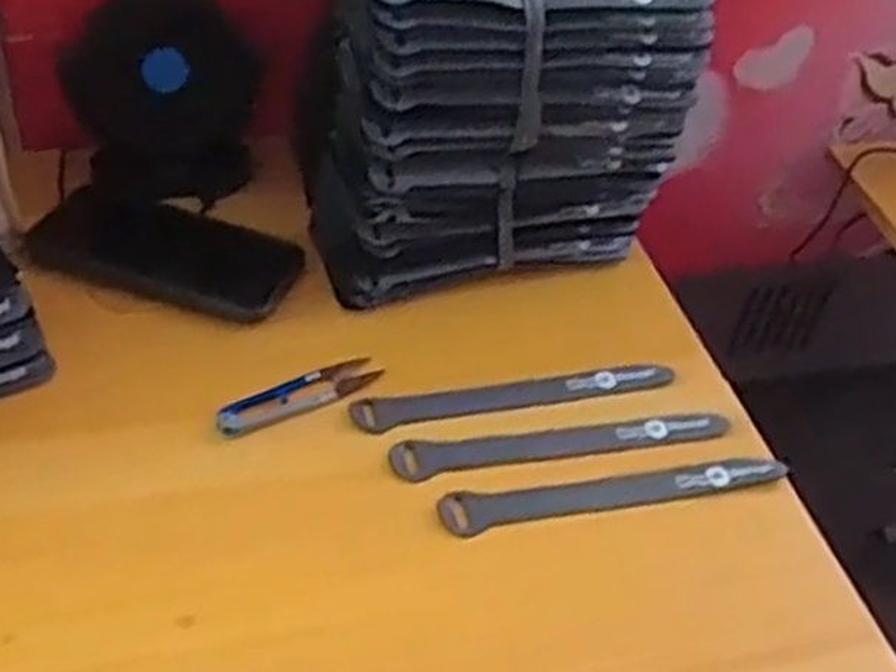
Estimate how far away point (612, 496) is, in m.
0.562
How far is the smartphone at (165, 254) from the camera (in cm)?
67.1
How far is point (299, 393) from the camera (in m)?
0.595
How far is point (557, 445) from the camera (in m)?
0.590
